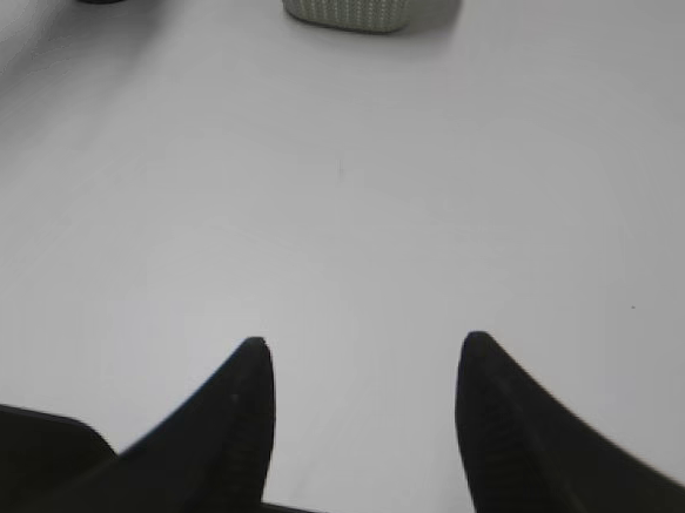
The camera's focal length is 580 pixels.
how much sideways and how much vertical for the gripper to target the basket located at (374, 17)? 1.3 cm right / 5.8 cm up
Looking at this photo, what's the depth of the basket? 48.8 cm
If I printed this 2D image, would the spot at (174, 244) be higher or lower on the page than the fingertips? higher
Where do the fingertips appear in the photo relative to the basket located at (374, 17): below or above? below
